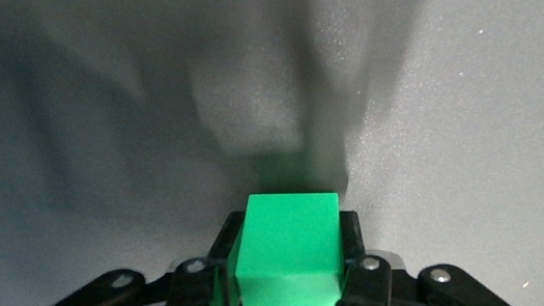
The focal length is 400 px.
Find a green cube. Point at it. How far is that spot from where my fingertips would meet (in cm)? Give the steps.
Where the fingertips would meet: pixel (294, 251), depth: about 16.4 cm
Green cube: pixel (289, 269), depth: about 12.8 cm
Ahead = object depth - fingertip depth = 12.8 - 16.4 = -3.6 cm
Right of the fingertips: about 0.1 cm
Down from the fingertips: about -0.8 cm
Total distance = sqrt(ahead^2 + right^2 + down^2) = sqrt((-3.6)^2 + 0.1^2 + (-0.8)^2) = 3.7 cm
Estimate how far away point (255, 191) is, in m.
0.160
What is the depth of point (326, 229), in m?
0.140
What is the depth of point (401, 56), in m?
0.129
